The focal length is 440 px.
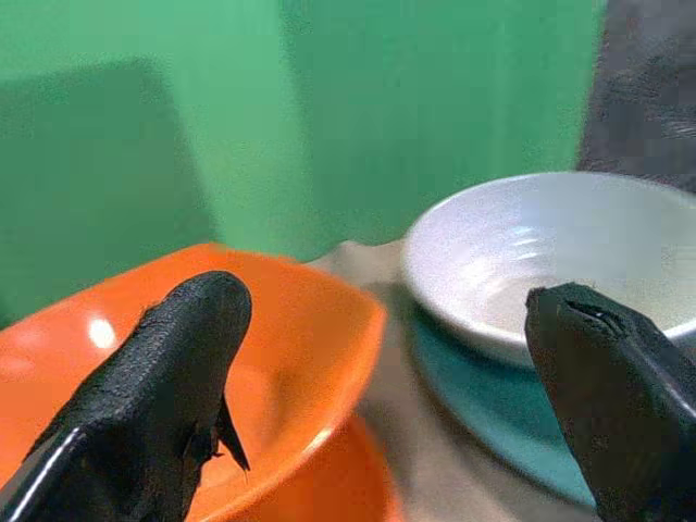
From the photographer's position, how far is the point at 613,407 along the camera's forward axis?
2.79 inches

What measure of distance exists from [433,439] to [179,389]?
17.2 centimetres

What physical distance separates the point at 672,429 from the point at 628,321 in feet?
0.07

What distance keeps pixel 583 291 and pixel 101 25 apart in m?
0.32

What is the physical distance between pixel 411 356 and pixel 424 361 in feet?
0.04

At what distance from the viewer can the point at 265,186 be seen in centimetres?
34.8

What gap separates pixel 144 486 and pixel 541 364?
0.253ft

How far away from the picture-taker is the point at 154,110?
0.31m

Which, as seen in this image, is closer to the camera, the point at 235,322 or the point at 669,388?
the point at 669,388

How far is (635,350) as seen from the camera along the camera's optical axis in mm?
69

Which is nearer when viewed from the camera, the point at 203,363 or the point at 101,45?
the point at 203,363

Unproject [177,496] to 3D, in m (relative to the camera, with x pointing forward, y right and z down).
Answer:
(0.069, -0.027, 0.036)

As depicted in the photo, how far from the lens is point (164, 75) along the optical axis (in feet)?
0.98

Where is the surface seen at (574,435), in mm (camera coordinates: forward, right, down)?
(82, 41, 32)

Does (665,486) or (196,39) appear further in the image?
(196,39)

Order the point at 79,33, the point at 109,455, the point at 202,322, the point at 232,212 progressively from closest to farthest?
1. the point at 109,455
2. the point at 202,322
3. the point at 79,33
4. the point at 232,212

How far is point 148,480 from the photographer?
61 millimetres

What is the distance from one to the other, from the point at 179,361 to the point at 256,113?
0.29 metres

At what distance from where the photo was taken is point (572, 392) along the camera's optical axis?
82 mm

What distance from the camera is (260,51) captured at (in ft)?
1.00

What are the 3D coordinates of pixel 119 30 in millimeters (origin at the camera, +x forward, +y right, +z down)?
(283, -148, -147)

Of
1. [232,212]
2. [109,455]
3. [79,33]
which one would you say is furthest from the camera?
[232,212]

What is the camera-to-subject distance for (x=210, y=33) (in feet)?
0.96
